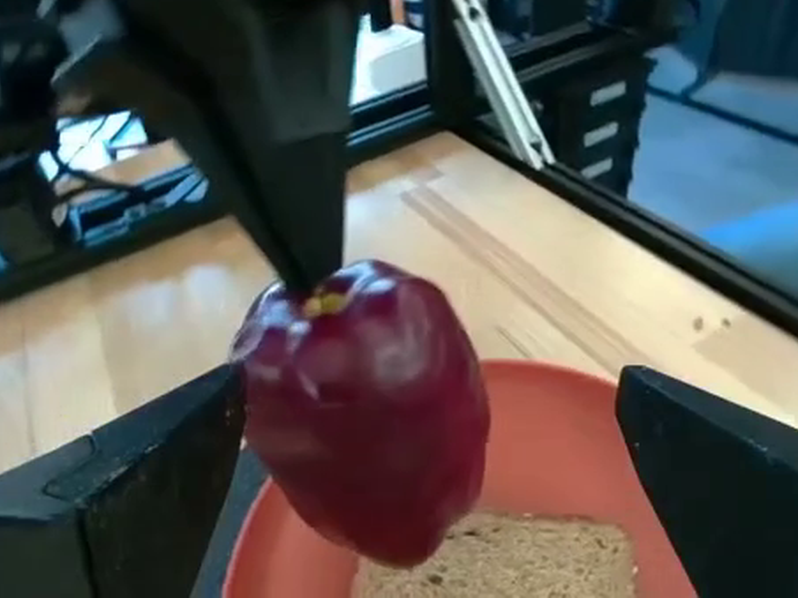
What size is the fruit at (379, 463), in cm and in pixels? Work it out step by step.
Real size ~ 7.7 cm
Endpoints: (329, 277), (407, 565)
Size in pixels = sqrt((407 - 329)**2 + (565 - 277)**2) = 298 px
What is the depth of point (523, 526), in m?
0.218
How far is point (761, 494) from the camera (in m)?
0.071
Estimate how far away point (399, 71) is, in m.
0.561
